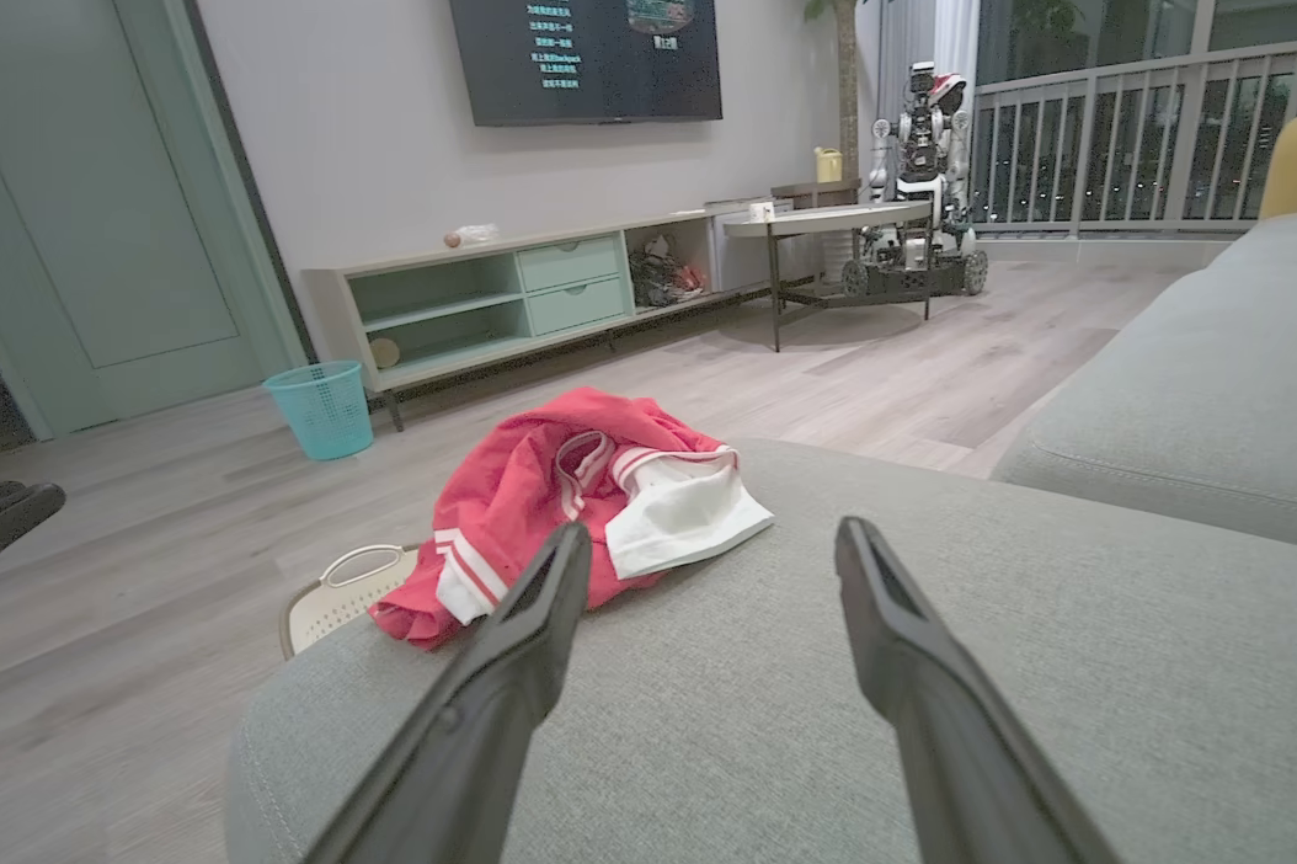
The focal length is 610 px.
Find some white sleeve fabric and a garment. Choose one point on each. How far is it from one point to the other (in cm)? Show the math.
White sleeve fabric: at (693, 512), depth ≈ 38.9 cm
Garment: at (594, 459), depth ≈ 41.1 cm
Gap in the image plane ≈ 7.6 cm
Depth gap = 41.1 - 38.9 = 2.2 cm
Straight-line distance = sqrt(gap in the image plane^2 + depth gap^2) = sqrt(7.6^2 + 2.2^2) = 7.9 cm
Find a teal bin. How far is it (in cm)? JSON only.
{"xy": [321, 401], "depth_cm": 173.3}
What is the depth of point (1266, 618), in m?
0.287
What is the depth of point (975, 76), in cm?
349.9
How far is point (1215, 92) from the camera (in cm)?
285.2
